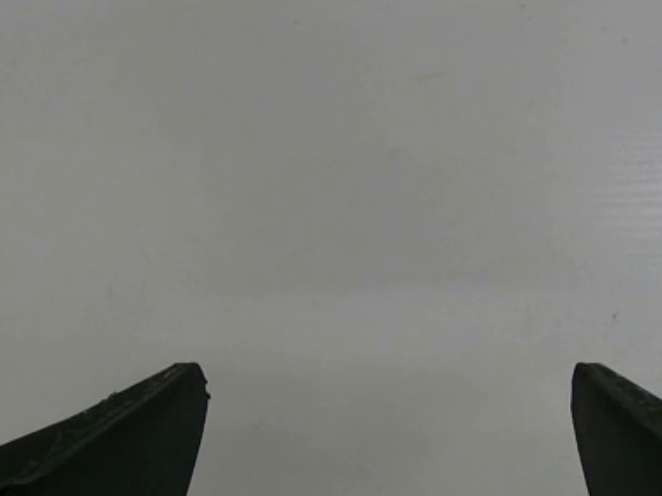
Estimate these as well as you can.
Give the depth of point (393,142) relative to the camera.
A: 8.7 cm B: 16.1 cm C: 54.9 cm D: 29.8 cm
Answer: D
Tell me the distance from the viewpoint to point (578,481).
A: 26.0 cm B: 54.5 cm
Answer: A
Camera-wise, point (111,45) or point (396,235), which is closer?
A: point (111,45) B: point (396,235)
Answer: B
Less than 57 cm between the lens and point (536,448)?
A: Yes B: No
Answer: A
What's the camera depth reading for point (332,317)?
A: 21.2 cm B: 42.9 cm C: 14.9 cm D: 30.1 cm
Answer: D
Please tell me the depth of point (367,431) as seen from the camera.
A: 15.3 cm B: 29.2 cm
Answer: B
